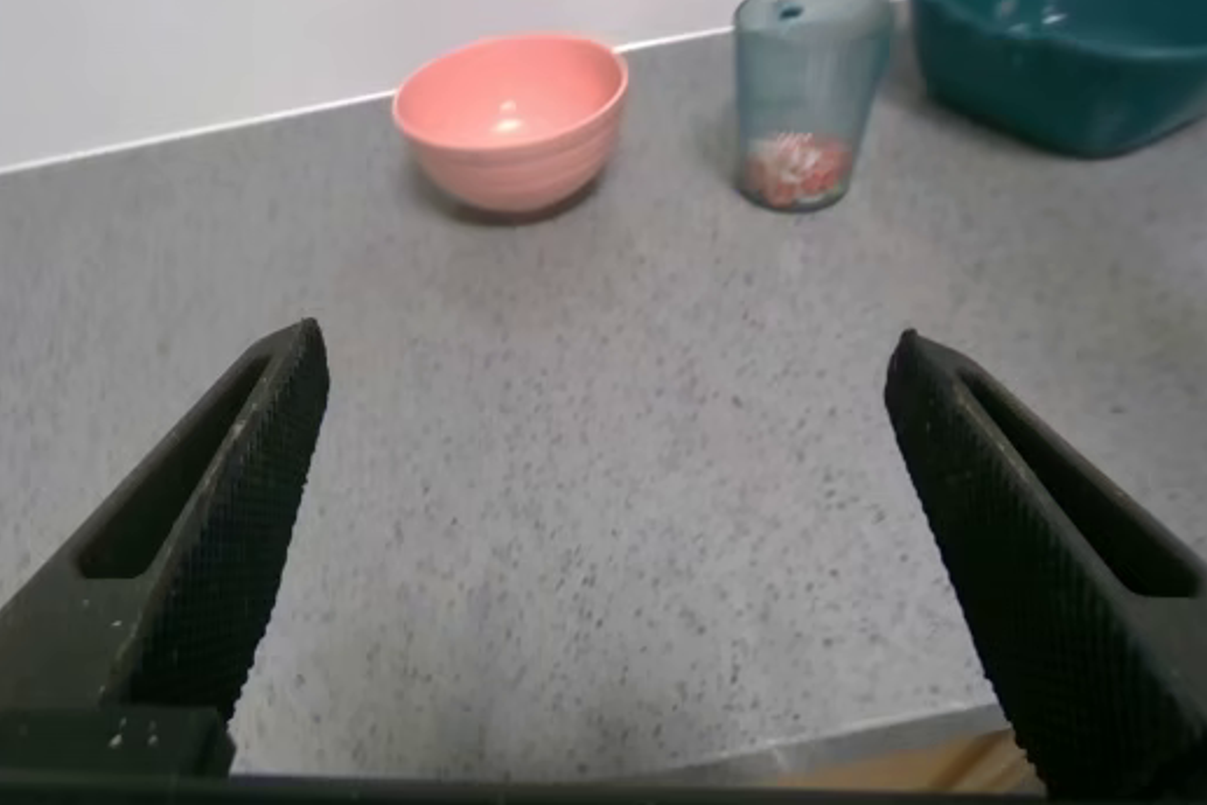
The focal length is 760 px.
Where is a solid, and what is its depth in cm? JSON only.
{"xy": [799, 169], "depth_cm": 43.7}
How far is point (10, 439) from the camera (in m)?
0.415
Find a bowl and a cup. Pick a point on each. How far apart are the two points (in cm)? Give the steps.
Bowl: pixel (510, 120), depth ≈ 53.2 cm
Cup: pixel (813, 99), depth ≈ 40.3 cm
Offset in the image plane ≈ 17.1 cm
Depth offset = 53.2 - 40.3 = 12.9 cm
Total distance = √(offset in the image plane² + depth offset²) = √(17.1² + 12.9²) = 21.4 cm
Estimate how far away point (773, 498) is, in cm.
33.0
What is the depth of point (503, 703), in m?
0.284
